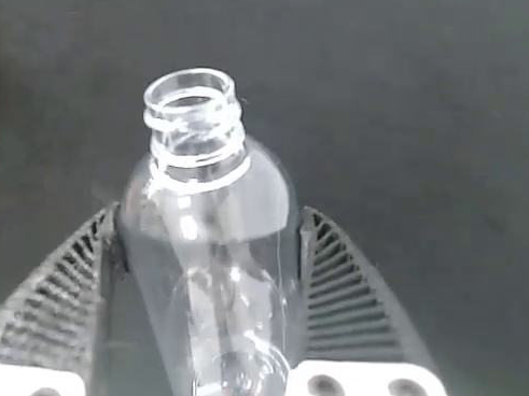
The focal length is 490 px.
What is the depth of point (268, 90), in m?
0.269
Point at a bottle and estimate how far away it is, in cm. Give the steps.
Position in the image: (208, 224)
Edges: (126, 247), (297, 242)
Size in the image = sqrt((297 - 126)^2 + (247 - 242)^2) = 171 px
Actual size ≈ 4.3 cm
Depth = focal length * actual size / size in the image = 490 * 4.3 / 171 = 12.3 cm
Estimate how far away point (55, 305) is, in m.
0.098
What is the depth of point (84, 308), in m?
0.099
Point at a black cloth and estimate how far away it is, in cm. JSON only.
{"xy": [383, 36], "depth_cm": 28.2}
